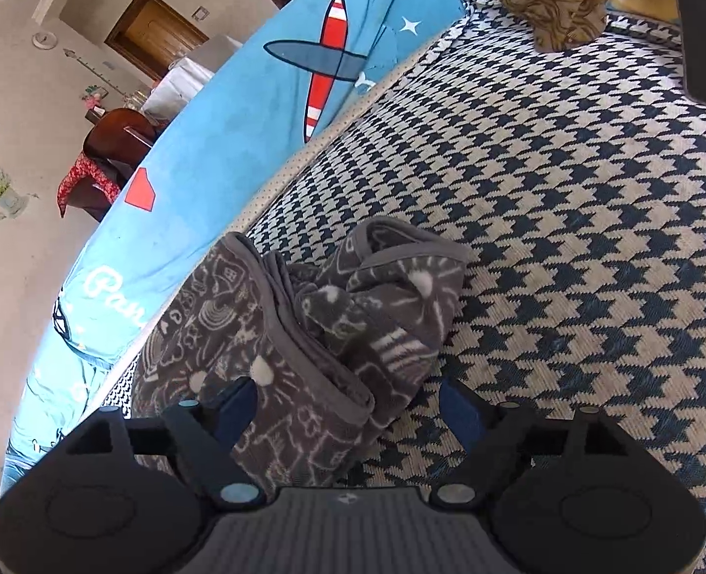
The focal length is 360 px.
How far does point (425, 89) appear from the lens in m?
0.34

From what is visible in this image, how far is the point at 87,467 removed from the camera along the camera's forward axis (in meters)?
0.05

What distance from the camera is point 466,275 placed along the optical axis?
0.20 m

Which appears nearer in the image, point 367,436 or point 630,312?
point 630,312

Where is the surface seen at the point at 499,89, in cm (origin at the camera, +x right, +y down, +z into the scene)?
(12.3, -16.6, 26.0)

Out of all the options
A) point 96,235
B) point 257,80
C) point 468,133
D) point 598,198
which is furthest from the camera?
point 96,235

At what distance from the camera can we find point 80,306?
52.0 cm

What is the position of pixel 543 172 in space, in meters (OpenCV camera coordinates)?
(0.115, -0.070, 0.195)

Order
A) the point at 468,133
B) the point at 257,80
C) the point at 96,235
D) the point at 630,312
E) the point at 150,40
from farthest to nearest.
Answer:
the point at 150,40 > the point at 96,235 > the point at 257,80 > the point at 468,133 > the point at 630,312

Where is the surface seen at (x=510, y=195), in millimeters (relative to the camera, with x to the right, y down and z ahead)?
(96, -56, 205)

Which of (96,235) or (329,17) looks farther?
(96,235)

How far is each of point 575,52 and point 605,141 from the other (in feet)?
0.41

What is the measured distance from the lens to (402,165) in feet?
0.97

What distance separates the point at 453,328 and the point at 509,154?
0.411 feet

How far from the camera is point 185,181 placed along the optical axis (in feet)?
1.48

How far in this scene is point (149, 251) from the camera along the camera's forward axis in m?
0.49

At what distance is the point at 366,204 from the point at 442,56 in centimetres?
25.1

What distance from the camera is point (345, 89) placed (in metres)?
0.41

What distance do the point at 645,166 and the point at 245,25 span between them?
4181mm

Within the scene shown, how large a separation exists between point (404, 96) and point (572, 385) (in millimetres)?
346

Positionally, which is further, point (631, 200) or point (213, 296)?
point (213, 296)

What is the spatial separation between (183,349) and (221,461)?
0.22 meters

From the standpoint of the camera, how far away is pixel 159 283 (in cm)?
51.5
